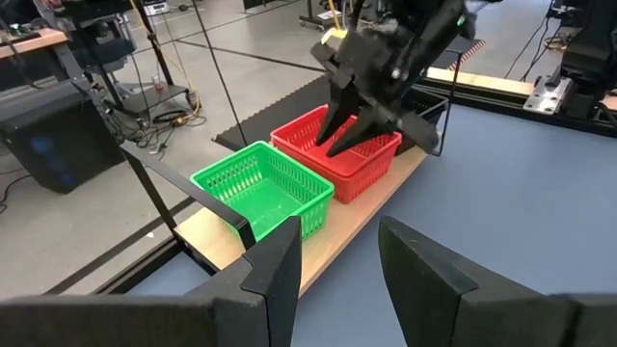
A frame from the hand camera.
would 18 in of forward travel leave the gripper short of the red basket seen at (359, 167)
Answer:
no
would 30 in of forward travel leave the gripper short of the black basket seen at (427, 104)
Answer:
no
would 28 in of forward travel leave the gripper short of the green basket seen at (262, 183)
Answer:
no
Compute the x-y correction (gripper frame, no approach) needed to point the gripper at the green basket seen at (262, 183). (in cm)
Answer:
left 8.0 cm; down 10.5 cm
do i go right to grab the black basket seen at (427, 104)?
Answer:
yes
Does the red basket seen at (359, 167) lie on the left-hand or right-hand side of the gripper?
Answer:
right
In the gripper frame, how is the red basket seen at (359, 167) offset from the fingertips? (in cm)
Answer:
right 4.6 cm; down 6.2 cm; forward 25.9 cm
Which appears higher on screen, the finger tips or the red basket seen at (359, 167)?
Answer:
the red basket seen at (359, 167)
